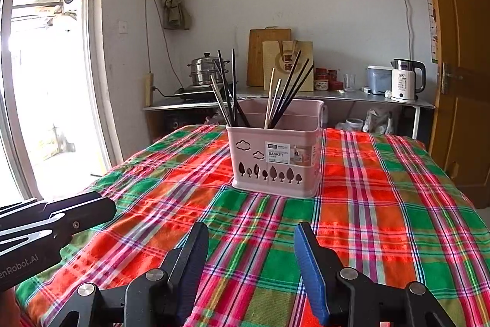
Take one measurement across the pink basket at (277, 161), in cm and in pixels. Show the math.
Real size ≈ 14.5 cm
Edge pixels: (229, 144), (320, 149)
Size in the image = sqrt((320 - 229)^2 + (149 - 144)^2) = 91 px
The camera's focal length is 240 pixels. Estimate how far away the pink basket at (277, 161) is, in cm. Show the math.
Distance = focal length * real size / size in the image = 240 * 14.5 / 91 = 38.2 cm
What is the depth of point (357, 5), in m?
1.256
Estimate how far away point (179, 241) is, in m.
0.297
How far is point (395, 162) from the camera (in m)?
0.462
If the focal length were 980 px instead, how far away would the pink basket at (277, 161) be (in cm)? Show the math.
Distance = focal length * real size / size in the image = 980 * 14.5 / 91 = 156.2 cm
